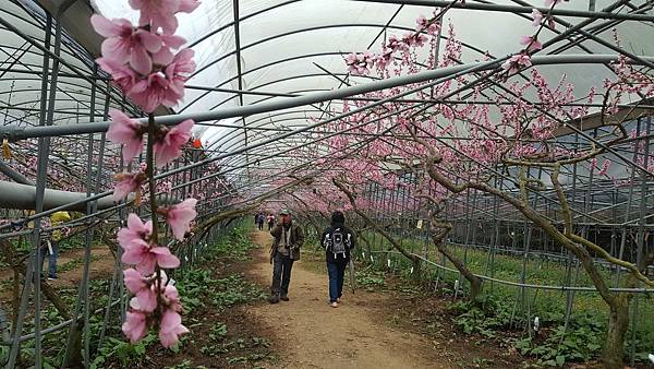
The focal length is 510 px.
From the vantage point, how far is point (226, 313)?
6664 millimetres

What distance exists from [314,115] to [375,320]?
4.58m

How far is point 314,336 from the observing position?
5.65m

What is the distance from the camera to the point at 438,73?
57.6 inches

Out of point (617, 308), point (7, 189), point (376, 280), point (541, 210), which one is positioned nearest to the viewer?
point (7, 189)

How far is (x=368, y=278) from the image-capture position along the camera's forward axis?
33.8 ft

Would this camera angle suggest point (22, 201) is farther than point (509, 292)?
No

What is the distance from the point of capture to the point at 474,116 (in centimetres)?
679

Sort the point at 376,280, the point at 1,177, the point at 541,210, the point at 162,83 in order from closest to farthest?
the point at 162,83, the point at 1,177, the point at 376,280, the point at 541,210

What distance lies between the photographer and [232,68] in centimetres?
649

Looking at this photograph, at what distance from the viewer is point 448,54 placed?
15.1 ft

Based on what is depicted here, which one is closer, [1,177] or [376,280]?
[1,177]

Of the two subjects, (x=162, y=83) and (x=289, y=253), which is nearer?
(x=162, y=83)

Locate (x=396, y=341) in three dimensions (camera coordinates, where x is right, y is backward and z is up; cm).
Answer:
(76, -567, -173)

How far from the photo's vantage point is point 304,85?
26.2ft

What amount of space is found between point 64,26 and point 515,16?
4.05 m

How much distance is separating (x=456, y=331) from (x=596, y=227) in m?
3.86

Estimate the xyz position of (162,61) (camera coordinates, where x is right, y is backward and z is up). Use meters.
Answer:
(-0.18, -0.55, 0.13)

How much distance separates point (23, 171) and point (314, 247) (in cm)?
1332

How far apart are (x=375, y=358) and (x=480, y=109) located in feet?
12.0

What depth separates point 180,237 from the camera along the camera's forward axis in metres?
0.63

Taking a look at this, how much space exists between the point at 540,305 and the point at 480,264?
19.8ft

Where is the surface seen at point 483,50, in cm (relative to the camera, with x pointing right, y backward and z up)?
(170, -558, 145)
